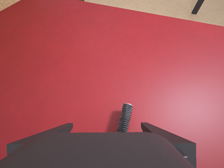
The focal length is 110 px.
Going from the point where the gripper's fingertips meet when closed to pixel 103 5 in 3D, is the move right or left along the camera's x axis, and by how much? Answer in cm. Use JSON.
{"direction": "left", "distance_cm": 2.9}

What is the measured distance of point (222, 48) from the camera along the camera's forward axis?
29.4 centimetres

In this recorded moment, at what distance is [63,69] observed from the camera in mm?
288

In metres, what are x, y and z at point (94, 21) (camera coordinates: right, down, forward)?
(-0.065, -0.231, 0.399)

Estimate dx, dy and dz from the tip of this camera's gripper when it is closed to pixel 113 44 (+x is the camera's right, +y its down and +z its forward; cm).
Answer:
(1.1, -17.4, 18.0)

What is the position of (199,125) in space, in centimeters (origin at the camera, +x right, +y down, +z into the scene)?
(16.2, 7.6, 20.0)

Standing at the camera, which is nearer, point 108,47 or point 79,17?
point 108,47

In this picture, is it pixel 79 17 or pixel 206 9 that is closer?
pixel 79 17

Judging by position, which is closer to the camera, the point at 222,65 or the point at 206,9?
the point at 222,65

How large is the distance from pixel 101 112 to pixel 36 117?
0.135 meters

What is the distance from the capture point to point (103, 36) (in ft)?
1.152

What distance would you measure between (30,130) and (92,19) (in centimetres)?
39.1

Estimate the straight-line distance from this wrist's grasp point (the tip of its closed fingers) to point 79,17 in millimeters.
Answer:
429

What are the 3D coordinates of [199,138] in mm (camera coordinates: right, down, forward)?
(152, 95, 190)

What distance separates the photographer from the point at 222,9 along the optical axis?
1895mm

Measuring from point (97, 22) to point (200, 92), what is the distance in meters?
0.375

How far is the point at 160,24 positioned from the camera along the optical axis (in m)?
0.366

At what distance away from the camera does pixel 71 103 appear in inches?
9.36

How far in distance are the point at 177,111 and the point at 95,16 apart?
42.3cm

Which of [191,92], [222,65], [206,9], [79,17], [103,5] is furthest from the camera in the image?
[206,9]

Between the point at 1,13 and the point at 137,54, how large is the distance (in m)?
0.627

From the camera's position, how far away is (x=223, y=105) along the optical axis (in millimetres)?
216

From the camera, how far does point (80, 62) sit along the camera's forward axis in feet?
0.978

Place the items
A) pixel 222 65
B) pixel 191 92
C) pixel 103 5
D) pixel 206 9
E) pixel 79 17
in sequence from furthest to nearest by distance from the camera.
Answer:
pixel 206 9 > pixel 103 5 > pixel 79 17 > pixel 222 65 > pixel 191 92

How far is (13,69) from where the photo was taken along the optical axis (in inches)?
11.78

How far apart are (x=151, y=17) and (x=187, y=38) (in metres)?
0.146
